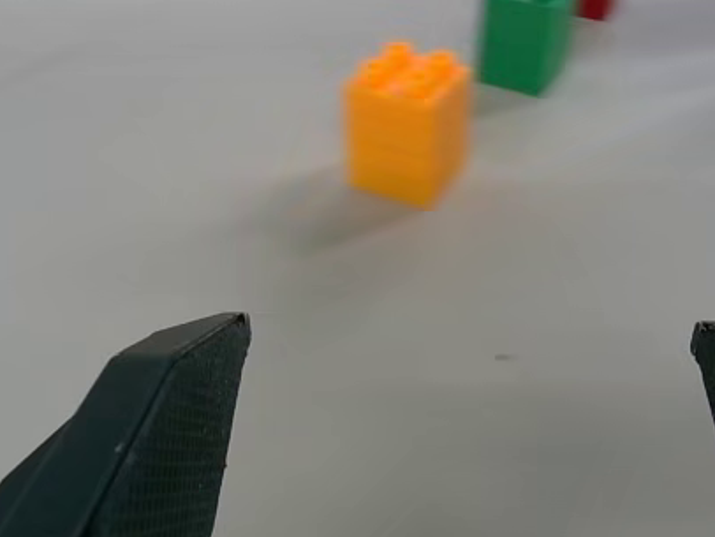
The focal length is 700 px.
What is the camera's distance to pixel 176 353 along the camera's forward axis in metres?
0.079

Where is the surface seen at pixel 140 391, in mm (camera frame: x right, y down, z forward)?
(-22, 13, 72)

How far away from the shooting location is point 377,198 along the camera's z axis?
0.778 feet

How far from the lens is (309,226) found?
0.227m

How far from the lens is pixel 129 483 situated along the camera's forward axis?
0.064m

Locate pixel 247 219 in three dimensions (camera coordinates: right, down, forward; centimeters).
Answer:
(-3.5, -1.6, 23.2)

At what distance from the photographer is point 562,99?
284 mm

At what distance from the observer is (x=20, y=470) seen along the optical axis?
0.213 feet

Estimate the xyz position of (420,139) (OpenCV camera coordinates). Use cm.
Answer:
(2.0, -4.0, 22.0)

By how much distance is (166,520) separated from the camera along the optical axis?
0.072 meters

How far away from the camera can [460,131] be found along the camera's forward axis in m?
0.237

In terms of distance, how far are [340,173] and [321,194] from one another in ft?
0.045

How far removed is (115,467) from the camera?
64 millimetres

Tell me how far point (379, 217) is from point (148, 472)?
0.167 metres
